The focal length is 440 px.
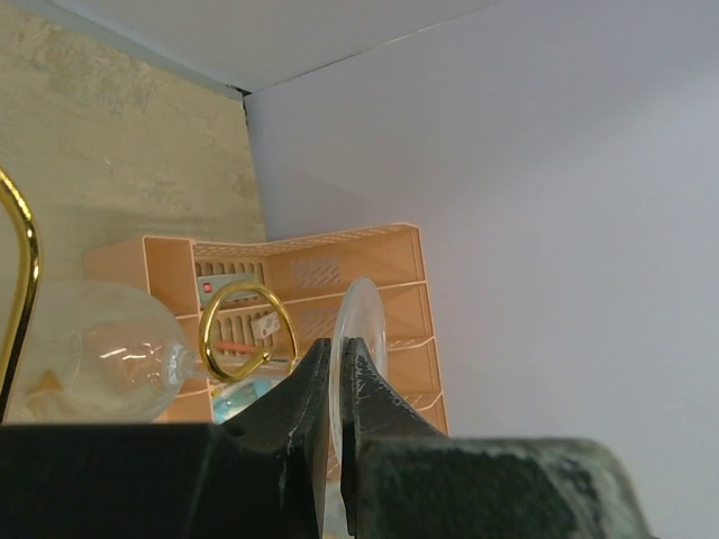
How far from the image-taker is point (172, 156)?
0.585 m

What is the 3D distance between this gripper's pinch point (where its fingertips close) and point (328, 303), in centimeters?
53.2

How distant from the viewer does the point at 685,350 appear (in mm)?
610

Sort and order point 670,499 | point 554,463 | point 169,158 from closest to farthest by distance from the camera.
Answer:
point 554,463
point 169,158
point 670,499

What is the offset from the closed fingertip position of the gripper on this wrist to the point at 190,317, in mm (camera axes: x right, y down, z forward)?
(-176, 21, 310)

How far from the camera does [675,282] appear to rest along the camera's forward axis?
603 mm

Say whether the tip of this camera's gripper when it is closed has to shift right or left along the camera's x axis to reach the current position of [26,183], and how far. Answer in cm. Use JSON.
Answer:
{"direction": "left", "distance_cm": 31.2}

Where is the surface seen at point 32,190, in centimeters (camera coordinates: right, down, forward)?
(-31.8, -7.9, 41.2)

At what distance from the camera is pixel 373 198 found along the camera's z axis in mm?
742

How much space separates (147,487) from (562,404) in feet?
2.455

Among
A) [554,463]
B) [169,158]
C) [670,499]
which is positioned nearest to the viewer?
[554,463]

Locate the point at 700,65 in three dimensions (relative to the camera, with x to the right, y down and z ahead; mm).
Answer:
(436, -270, 562)

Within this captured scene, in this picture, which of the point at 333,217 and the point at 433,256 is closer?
the point at 433,256

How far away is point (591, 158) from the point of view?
62.0 cm

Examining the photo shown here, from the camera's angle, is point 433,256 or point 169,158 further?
point 433,256

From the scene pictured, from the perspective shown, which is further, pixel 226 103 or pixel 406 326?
pixel 226 103

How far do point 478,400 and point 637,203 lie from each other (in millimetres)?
383

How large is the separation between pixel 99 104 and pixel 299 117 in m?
0.346

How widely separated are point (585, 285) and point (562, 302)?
0.136 ft

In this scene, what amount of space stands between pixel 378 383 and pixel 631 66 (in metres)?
0.679

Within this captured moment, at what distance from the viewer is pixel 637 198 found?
60.6 cm

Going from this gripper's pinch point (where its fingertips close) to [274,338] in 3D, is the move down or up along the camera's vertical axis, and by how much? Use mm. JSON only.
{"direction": "down", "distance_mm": 79}

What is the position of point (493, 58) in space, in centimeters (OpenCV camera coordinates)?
(19.2, -32.1, 64.8)

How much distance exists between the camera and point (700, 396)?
611mm

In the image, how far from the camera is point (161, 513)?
29 mm

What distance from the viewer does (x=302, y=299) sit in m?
0.683

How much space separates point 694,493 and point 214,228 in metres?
0.802
